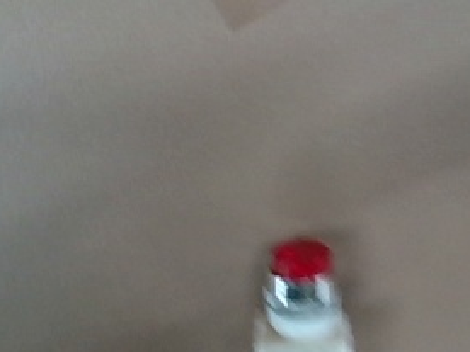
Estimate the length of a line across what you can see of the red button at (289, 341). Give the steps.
True span ~ 3.9 cm
Edges: (252, 344), (352, 338)
Span in the image = sqrt((352 - 252)**2 + (344 - 338)**2) = 100 px
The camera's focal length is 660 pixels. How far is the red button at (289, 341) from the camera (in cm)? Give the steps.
Depth = focal length * true span / span in the image = 660 * 3.9 / 100 = 25.7 cm
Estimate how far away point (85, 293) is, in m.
0.275
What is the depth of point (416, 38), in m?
0.244
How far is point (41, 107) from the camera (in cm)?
25.3
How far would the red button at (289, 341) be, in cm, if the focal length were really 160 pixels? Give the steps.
Depth = focal length * true span / span in the image = 160 * 3.9 / 100 = 6.2 cm
